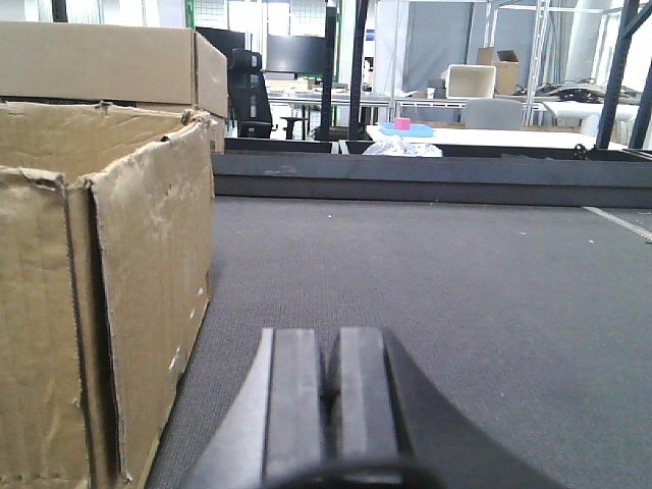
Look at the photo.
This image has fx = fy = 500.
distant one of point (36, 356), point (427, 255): point (427, 255)
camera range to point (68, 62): 0.858 m
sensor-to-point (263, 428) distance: 0.079 m
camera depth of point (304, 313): 0.492 m
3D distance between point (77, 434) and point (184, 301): 0.158 m
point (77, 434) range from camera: 0.209 m
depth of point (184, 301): 0.364 m
